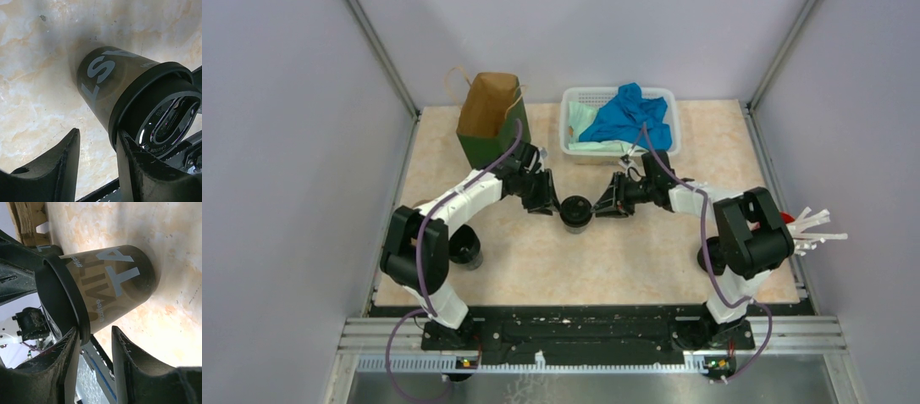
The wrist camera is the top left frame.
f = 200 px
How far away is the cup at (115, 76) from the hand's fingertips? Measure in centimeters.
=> 4.7
